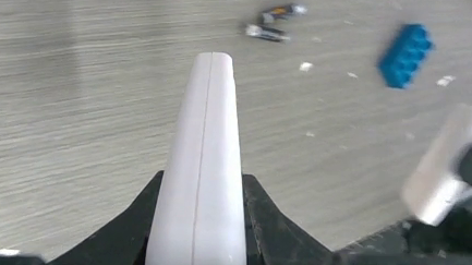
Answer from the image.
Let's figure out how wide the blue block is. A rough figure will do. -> 0.04 m
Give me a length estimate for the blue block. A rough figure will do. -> 0.07 m
